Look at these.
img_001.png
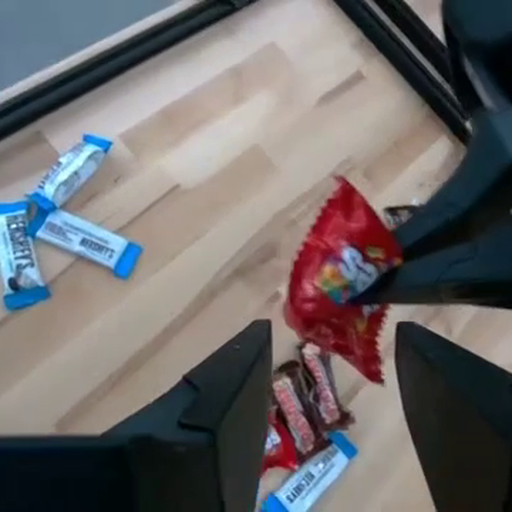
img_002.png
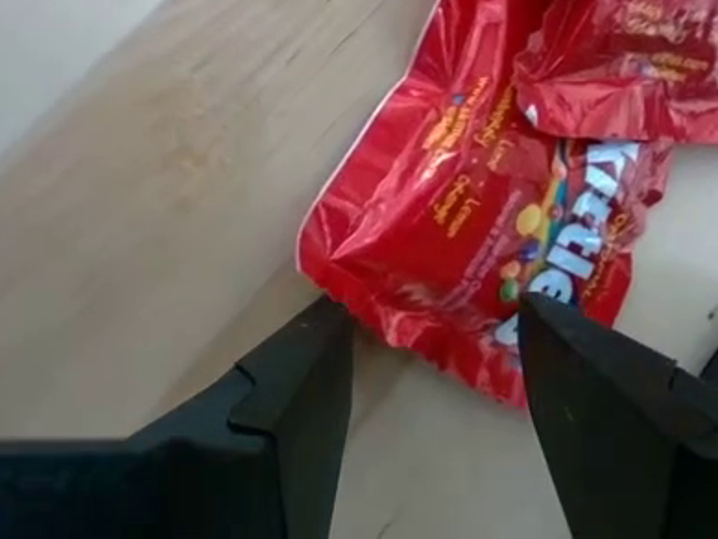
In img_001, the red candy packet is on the right.
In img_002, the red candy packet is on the right.
